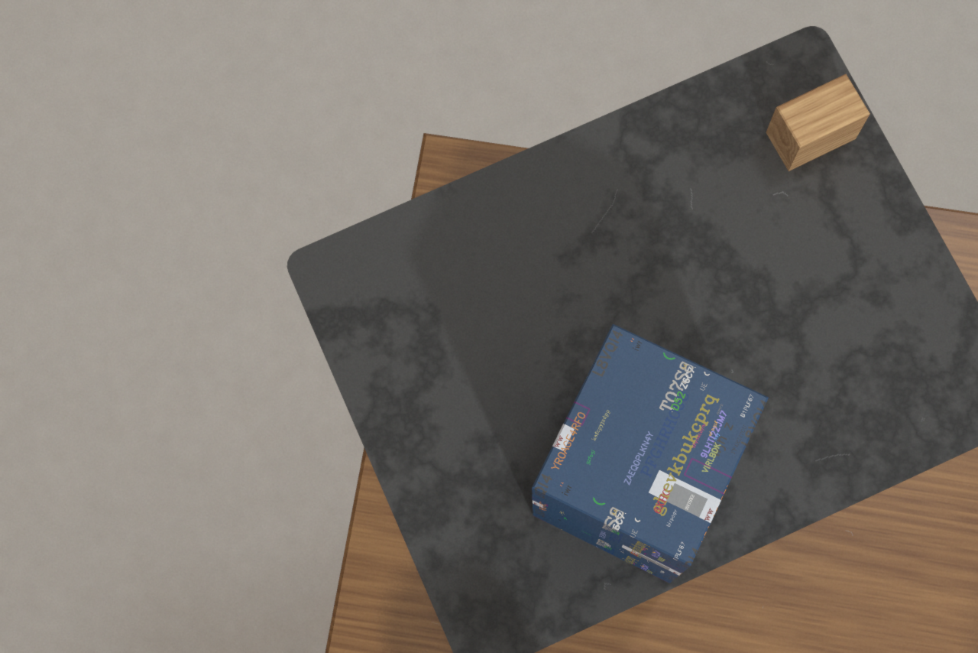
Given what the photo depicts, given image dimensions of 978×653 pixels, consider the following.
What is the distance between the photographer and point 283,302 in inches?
58.56

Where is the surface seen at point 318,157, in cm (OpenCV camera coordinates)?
(-17.9, -17.9, 152.5)

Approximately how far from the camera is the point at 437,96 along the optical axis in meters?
1.537

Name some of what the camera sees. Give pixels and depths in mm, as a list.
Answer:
- box (646, 454): 594 mm

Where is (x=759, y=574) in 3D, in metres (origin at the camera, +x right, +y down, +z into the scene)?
(0.127, 0.116, 0.678)

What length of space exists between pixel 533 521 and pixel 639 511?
4.28 inches

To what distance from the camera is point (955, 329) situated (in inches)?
27.69

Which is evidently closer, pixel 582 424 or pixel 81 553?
pixel 582 424

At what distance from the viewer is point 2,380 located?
58.16 inches

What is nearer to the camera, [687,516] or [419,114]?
[687,516]

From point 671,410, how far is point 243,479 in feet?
2.994

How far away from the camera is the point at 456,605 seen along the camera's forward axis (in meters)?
0.679

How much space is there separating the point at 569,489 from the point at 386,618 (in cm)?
13.9

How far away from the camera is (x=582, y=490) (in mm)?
591

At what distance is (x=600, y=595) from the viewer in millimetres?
678

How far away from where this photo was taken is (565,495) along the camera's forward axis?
23.26 inches

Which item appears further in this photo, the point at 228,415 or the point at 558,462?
the point at 228,415

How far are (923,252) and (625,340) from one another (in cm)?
19.5
